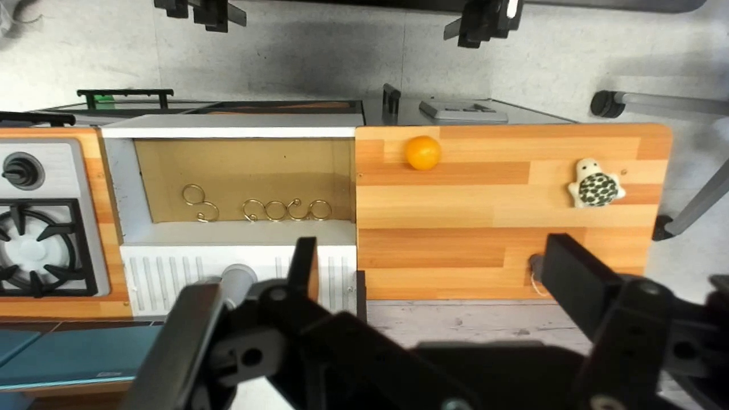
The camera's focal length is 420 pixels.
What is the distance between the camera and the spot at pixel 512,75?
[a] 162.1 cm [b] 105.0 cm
[b]
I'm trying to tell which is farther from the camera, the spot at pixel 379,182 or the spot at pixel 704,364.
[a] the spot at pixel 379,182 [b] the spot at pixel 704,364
[a]
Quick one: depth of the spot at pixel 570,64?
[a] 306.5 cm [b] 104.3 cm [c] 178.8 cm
[b]
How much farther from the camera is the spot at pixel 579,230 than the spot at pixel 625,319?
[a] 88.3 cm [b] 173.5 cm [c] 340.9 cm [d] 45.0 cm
[d]
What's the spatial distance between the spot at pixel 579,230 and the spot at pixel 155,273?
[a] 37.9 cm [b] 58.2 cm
[b]
